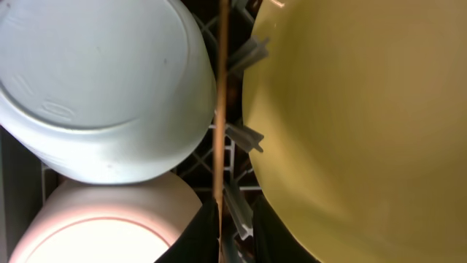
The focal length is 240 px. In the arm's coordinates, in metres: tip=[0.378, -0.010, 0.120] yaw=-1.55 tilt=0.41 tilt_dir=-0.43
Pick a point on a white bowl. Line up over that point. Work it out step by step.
White bowl: at (107, 90)
Spot straight below the gripper: (207, 163)
Error right in the image ≈ -0.052 m
Error up in the image ≈ 0.050 m
Image right, in the arm's axes = (cos(yaw), sin(yaw)) = (cos(-1.55), sin(-1.55)) = (0.021, -1.000)
Image up, in the arm's axes = (-sin(yaw), cos(yaw)) = (1.000, 0.021)
Move = error right × image right + error up × image up = -0.052 × (0.021, -1.000) + 0.050 × (1.000, 0.021) = (0.049, 0.053) m
Goal = tip + move = (0.378, -0.010) + (0.049, 0.053) = (0.427, 0.043) m
Length of the move = √(0.049² + 0.053²) = 0.072 m
Lined up to begin with (within 0.02 m)? 0.072 ≥ 0.02, so no
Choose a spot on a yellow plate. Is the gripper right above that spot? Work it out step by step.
Yellow plate: at (355, 88)
Spot straight below the gripper: (207, 163)
Error right in the image ≈ 0.119 m
Error up in the image ≈ 0.064 m
Image right, in the arm's axes = (cos(yaw), sin(yaw)) = (cos(-1.55), sin(-1.55)) = (0.021, -1.000)
Image up, in the arm's axes = (-sin(yaw), cos(yaw)) = (1.000, 0.021)
Move = error right × image right + error up × image up = 0.119 × (0.021, -1.000) + 0.064 × (1.000, 0.021) = (0.066, -0.118) m
Goal = tip + move = (0.378, -0.010) + (0.066, -0.118) = (0.444, -0.128) m
Length of the move = √(0.066² + (-0.118)²) = 0.135 m
Lined up (within 0.02 m)? 0.135 ≥ 0.02, so no
